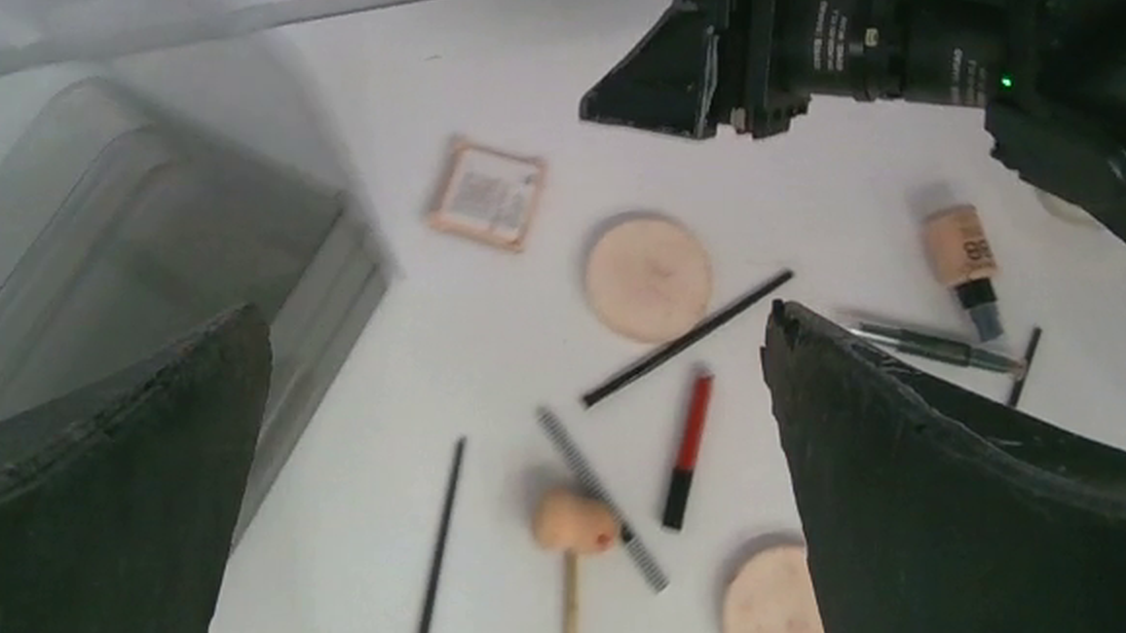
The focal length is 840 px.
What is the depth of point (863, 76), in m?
0.36
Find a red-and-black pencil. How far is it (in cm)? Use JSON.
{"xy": [706, 380], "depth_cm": 56.3}
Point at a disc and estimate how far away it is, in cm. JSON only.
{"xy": [649, 285], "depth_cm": 58.1}
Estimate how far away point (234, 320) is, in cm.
13.3
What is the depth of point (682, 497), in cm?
53.4
